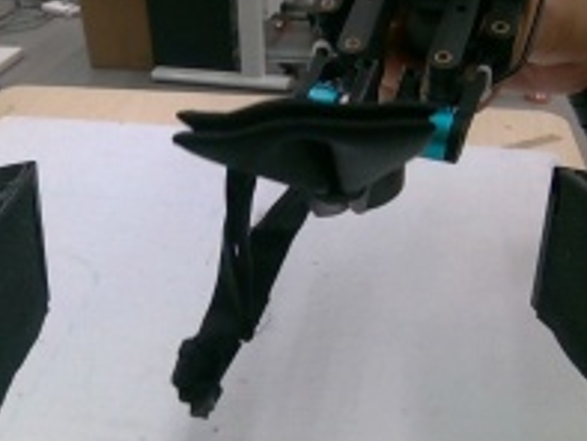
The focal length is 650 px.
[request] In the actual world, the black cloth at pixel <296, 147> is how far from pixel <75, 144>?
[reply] 47.0 cm
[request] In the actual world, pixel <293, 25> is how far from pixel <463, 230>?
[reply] 225.8 cm
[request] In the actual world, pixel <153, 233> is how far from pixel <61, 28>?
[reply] 261.6 cm
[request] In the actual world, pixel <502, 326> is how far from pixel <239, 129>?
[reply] 29.4 cm
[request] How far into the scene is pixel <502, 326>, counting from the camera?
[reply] 37.7 cm
